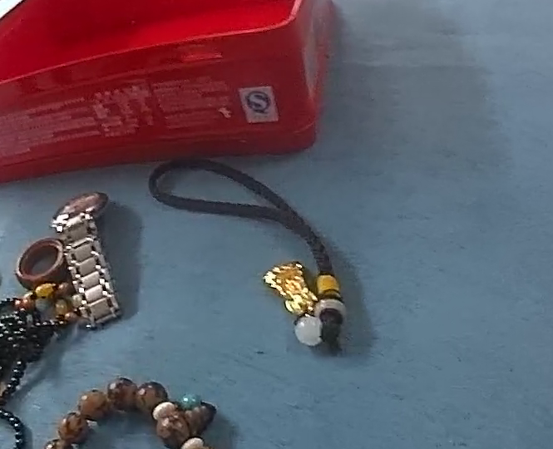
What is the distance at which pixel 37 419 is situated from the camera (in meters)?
0.173

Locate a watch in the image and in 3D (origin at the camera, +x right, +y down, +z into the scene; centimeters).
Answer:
(91, 262), at (-8.0, 1.4, 21.2)

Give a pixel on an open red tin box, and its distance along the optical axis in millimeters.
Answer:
[140, 79], 235 millimeters

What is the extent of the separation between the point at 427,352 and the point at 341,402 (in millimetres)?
36

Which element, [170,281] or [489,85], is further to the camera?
[489,85]

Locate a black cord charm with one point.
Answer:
[290, 278]

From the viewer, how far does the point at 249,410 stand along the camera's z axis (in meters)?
0.165

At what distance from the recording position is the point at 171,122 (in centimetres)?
25.2

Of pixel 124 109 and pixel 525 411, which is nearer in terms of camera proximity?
pixel 525 411

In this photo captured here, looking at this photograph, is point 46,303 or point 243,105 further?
point 243,105

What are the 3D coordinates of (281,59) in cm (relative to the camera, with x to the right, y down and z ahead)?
(0.4, -7.5, 22.2)

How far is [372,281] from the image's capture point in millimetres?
196

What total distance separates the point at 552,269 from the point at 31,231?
0.251m

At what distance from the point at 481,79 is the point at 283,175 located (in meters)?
0.148

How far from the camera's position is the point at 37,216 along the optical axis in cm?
25.9

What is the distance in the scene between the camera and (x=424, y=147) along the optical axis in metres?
0.249

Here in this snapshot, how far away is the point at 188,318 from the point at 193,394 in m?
0.034

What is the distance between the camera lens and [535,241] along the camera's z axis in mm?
201

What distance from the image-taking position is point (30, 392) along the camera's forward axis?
183 mm

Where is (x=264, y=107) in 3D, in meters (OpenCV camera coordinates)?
(-0.005, -0.056, 0.240)
